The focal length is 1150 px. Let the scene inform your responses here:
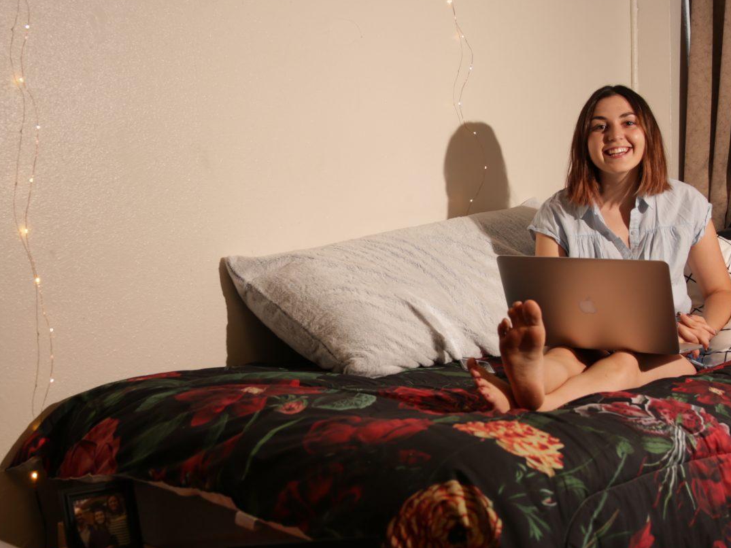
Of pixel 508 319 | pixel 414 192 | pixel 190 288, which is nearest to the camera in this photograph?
pixel 508 319

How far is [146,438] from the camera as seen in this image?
2009 millimetres

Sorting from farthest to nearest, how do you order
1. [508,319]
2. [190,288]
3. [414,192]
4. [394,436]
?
1. [414,192]
2. [190,288]
3. [508,319]
4. [394,436]

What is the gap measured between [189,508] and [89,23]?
1069mm

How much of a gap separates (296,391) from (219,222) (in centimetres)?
70

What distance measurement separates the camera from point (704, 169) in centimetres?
397

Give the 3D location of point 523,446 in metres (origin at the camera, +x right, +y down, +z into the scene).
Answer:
(0.23, 0.26, 1.70)

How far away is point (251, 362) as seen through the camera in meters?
2.73

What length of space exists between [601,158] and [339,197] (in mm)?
678

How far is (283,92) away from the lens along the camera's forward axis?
2.83m

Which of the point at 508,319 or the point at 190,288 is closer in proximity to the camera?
the point at 508,319

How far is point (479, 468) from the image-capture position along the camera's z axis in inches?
62.6

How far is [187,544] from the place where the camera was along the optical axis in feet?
6.58

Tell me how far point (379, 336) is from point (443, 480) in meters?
0.92

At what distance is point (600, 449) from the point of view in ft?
5.82

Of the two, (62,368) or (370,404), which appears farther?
(62,368)

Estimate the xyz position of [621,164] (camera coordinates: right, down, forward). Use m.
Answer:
(0.65, -0.28, 2.95)

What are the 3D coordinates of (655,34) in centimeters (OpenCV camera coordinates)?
(100, -83, 405)

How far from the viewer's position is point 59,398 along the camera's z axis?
7.80 feet

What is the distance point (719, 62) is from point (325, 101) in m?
1.69

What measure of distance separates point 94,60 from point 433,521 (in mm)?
1350

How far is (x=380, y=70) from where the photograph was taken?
3096 millimetres

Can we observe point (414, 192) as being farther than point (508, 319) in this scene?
Yes
